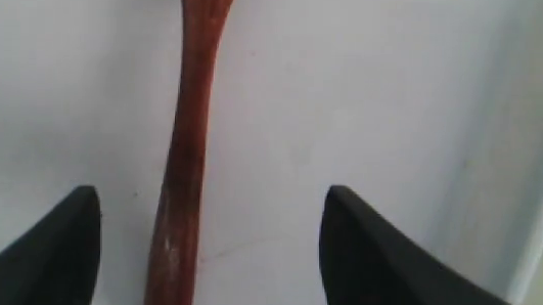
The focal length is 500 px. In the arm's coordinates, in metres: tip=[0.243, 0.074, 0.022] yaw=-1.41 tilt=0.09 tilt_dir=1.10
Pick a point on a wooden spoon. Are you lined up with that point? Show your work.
Wooden spoon: pixel (196, 105)
Where the gripper would land: (219, 168)
Gap right in the picture ≈ -0.006 m
Gap up in the picture ≈ 0.023 m
Picture right, in the arm's axes = (cos(yaw), sin(yaw)) = (cos(-1.41), sin(-1.41)) = (0.160, -0.987)
Picture up, in the arm's axes = (-sin(yaw), cos(yaw)) = (0.987, 0.160)
Move = gap right × picture right + gap up × picture up = -0.006 × (0.160, -0.987) + 0.023 × (0.987, 0.160) = (0.022, 0.010) m
Goal = tip + move = (0.243, 0.074) + (0.022, 0.010) = (0.265, 0.084) m
Length of the move = √(0.022² + 0.010²) = 0.024 m
Lined up (within 0.02 m)? 0.024 ≥ 0.02, so no
